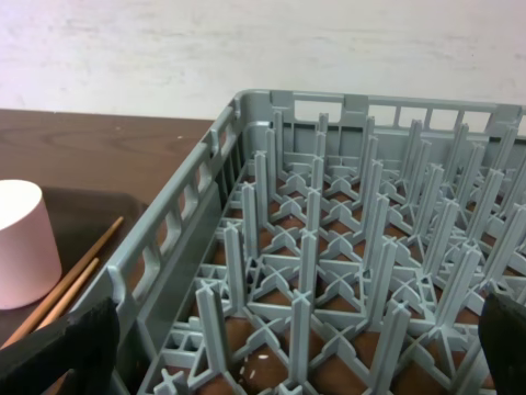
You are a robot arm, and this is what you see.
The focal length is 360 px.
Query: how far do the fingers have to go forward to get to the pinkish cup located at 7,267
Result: Approximately 0.139 m
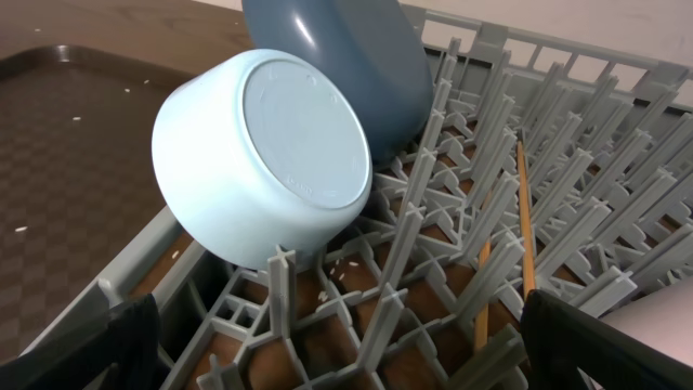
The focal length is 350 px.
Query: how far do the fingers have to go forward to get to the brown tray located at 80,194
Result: Approximately 0.182 m
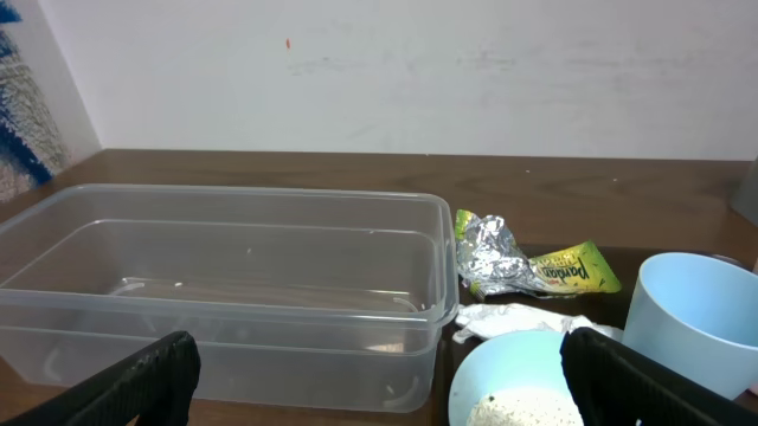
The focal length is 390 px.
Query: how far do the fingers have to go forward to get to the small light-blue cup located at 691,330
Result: Approximately 0.079 m
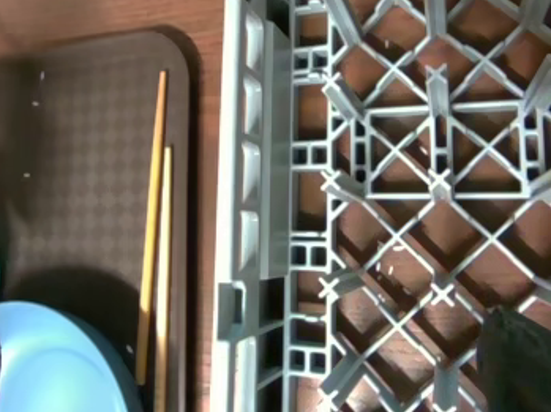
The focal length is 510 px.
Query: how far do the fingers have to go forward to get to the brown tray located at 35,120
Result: Approximately 0.358 m
